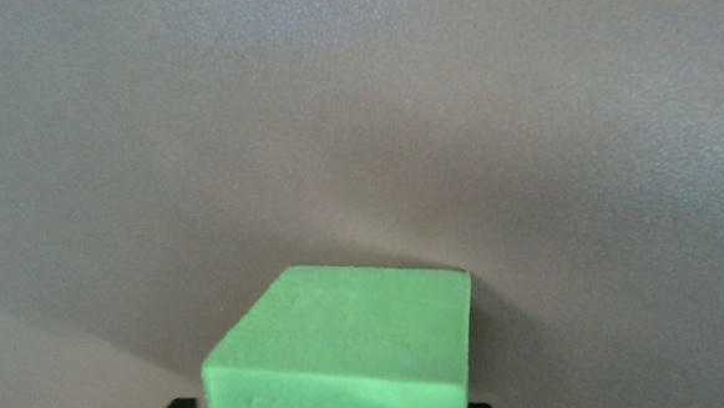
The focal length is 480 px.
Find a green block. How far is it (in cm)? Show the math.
Pixel: (345, 402)
Endpoints: (208, 403), (466, 403)
Size in the image = 466 − 208 = 258 px
Actual size ≈ 5.7 cm
Distance = focal length × actual size / size in the image = 480 × 5.7 / 258 = 10.6 cm
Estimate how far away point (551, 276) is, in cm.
14.8
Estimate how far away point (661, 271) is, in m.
0.142
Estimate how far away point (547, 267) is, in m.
0.147
